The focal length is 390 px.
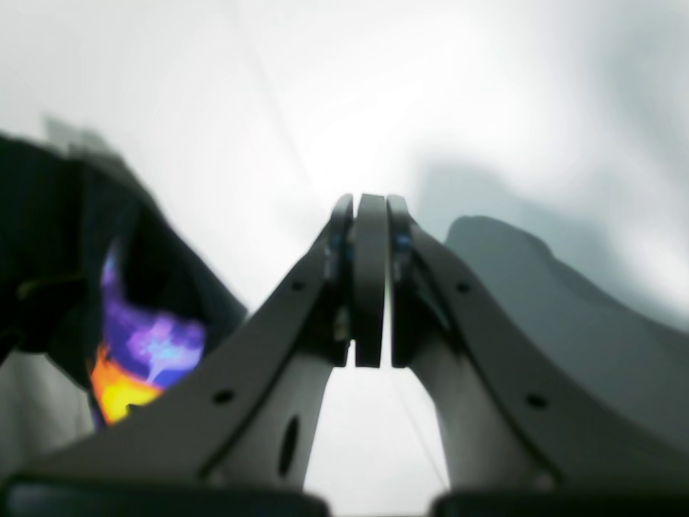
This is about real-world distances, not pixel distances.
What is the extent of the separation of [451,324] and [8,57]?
0.464 metres

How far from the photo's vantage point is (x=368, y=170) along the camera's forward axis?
17.2 cm

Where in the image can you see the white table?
[527,108]

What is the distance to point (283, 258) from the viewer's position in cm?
21.5

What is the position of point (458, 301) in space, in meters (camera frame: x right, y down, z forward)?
(0.023, 0.009, 0.078)

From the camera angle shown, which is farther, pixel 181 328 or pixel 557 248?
pixel 181 328

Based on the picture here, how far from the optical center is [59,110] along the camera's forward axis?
0.327 m

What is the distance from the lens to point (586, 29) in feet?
0.381

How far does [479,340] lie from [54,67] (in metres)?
0.386

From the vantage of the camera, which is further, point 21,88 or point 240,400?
point 21,88

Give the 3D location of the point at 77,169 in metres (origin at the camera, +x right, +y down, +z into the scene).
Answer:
(-0.197, -0.066, 0.308)

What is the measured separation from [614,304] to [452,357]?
9.1 cm

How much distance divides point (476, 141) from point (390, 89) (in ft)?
0.139

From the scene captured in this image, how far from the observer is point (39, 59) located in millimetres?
329

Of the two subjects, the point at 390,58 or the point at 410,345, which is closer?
the point at 410,345

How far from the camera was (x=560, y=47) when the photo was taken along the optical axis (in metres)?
0.121

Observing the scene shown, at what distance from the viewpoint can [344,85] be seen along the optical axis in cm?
17.1

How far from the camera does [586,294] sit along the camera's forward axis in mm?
133
